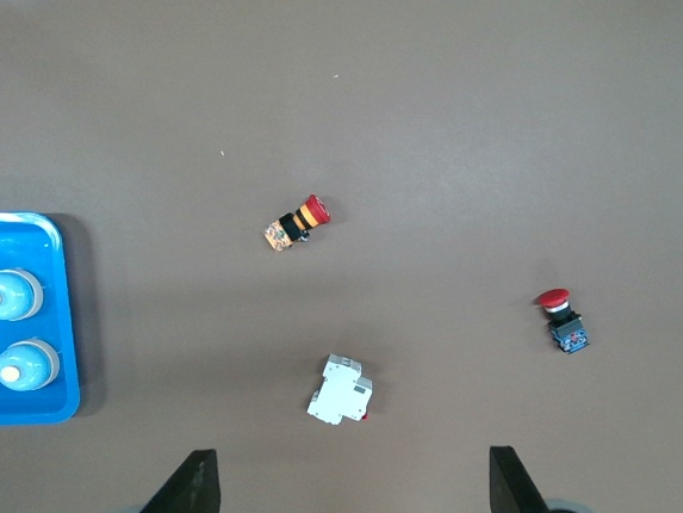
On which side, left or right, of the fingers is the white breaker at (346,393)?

My answer: left.

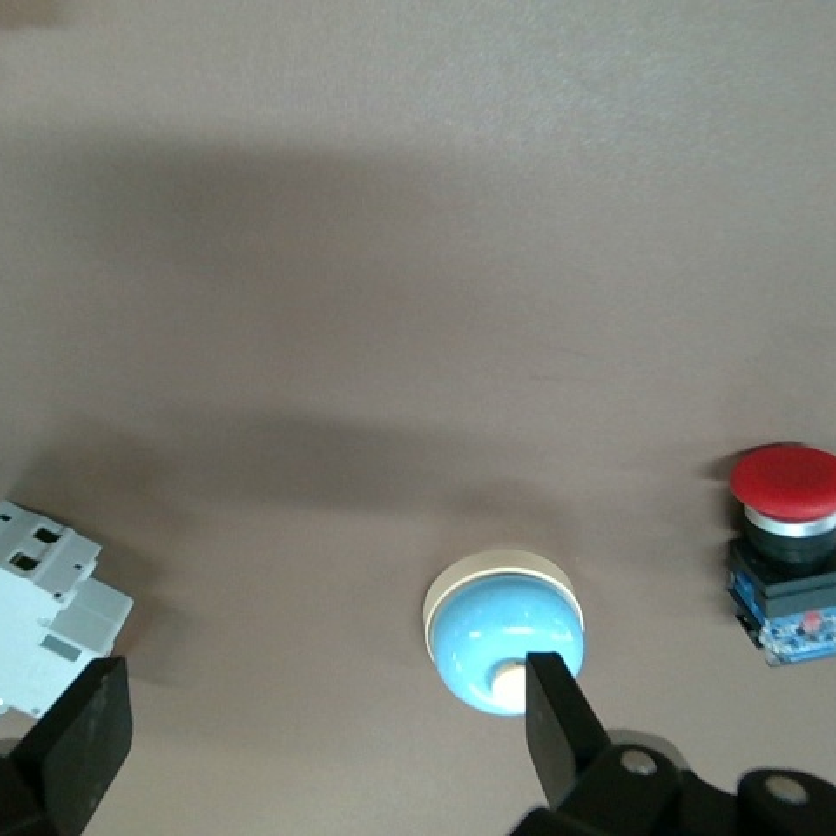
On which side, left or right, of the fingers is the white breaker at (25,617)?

My answer: left.

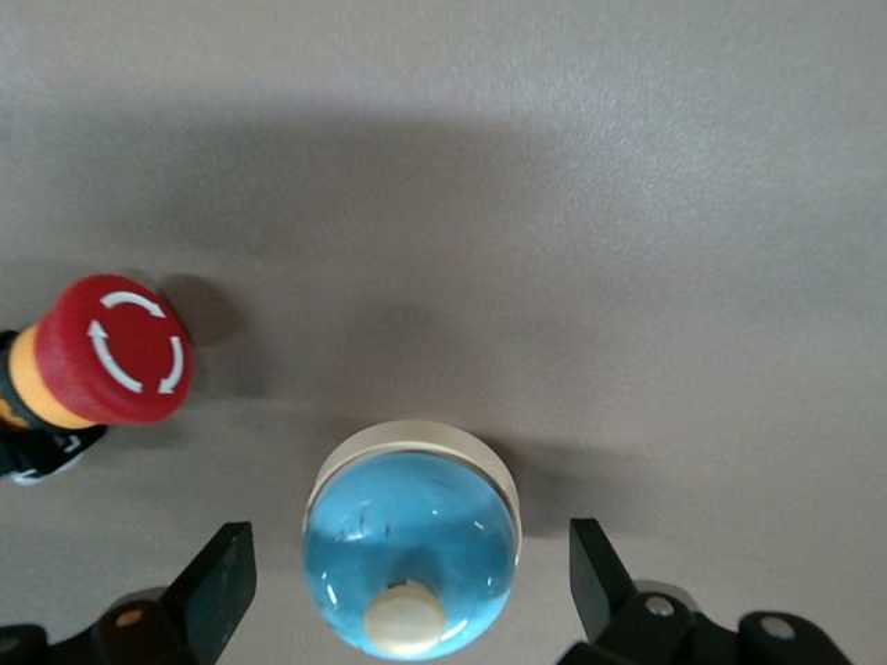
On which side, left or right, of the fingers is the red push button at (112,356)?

My answer: left.

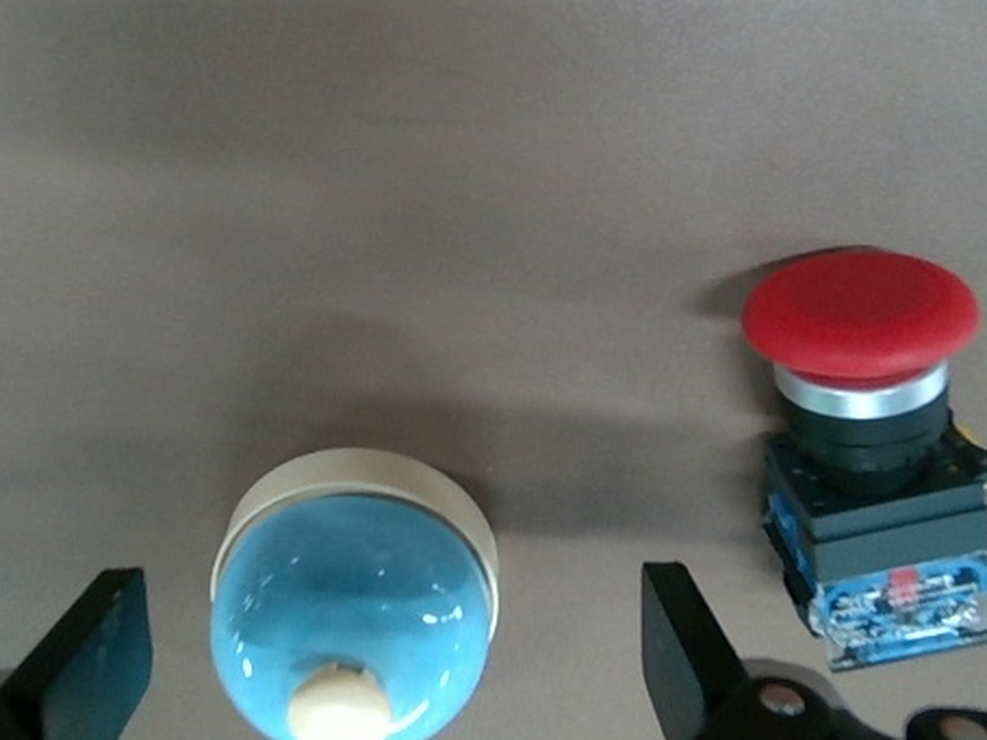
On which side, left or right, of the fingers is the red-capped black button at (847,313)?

My answer: right.

